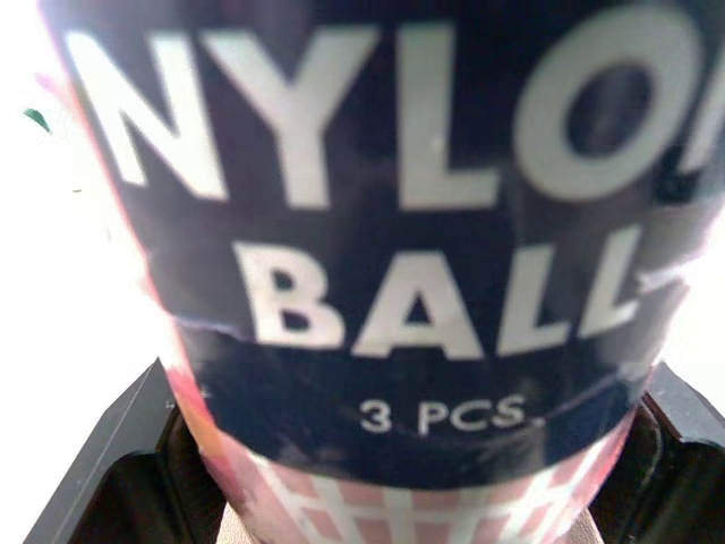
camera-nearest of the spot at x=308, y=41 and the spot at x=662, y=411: The spot at x=308, y=41.
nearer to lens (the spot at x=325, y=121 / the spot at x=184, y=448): The spot at x=325, y=121.
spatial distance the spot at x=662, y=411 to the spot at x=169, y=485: 68 mm.
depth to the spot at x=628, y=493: 64 mm.
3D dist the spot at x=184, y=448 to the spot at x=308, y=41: 56 mm.
